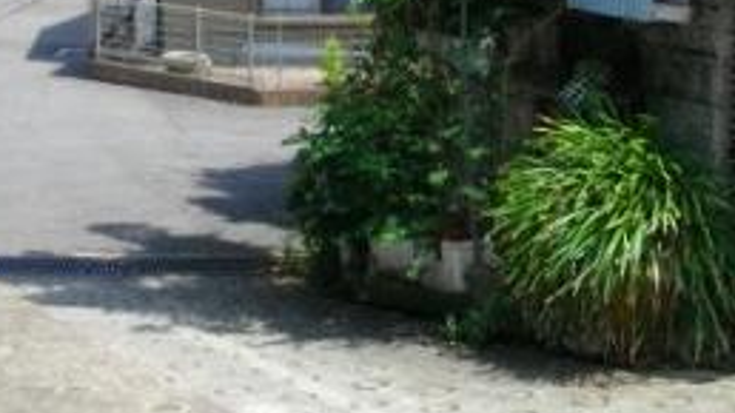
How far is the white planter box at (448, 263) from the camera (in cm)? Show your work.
Endpoints: (448, 239), (448, 293)
Real size ≈ 28.8 cm
Size in the image = 293 - 239 = 54 px
Focal length ≈ 1770 px
Distance = focal length × real size / size in the image = 1770 × 28.8 / 54 = 944.0 cm
